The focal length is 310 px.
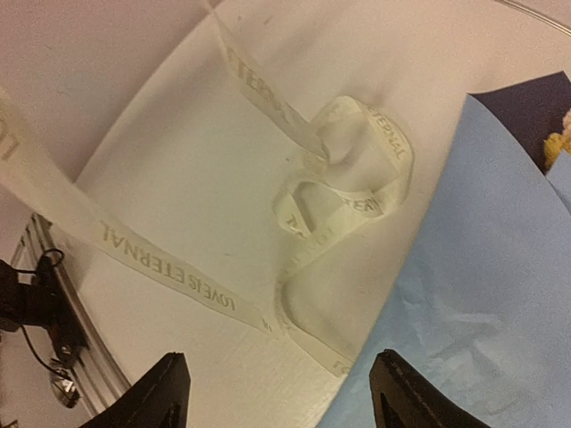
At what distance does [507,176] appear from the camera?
0.607 ft

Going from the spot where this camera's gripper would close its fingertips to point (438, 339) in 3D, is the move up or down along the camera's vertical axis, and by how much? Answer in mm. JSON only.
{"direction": "down", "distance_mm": 38}

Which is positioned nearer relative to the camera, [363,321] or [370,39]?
[363,321]

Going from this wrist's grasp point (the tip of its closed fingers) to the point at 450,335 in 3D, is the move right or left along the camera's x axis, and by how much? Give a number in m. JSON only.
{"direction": "right", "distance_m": 0.119}

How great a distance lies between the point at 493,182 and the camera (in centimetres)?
19.2

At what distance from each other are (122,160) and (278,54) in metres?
0.28

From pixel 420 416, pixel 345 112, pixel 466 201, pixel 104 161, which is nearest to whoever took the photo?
pixel 420 416

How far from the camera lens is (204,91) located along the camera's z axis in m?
0.41

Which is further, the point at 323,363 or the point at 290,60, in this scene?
the point at 290,60

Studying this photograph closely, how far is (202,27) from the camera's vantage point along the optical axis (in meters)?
0.47

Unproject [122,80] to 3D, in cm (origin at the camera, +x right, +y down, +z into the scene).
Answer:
(-27.9, -23.9, 46.5)

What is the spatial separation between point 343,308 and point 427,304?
0.08 m

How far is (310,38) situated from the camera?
36.7cm

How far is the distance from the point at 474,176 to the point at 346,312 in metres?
0.15

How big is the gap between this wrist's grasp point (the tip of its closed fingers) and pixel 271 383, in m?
0.20

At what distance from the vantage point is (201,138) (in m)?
0.38

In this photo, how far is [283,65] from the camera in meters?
0.37

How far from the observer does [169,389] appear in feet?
0.26

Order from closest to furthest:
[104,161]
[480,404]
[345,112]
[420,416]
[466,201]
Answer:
[420,416]
[480,404]
[466,201]
[345,112]
[104,161]

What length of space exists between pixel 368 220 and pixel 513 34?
319 millimetres

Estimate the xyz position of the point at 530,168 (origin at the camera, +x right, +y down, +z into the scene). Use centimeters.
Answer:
(18.7, -3.5, 17.4)

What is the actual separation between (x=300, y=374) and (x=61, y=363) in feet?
1.19

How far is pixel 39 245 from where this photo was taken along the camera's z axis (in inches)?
17.47

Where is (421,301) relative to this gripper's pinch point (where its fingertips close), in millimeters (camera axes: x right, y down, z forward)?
(103, 14, 111)

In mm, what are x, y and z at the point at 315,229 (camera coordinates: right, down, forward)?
(34, 14, 288)

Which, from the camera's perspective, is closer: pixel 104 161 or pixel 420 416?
pixel 420 416

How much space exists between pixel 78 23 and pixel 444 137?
0.53 m
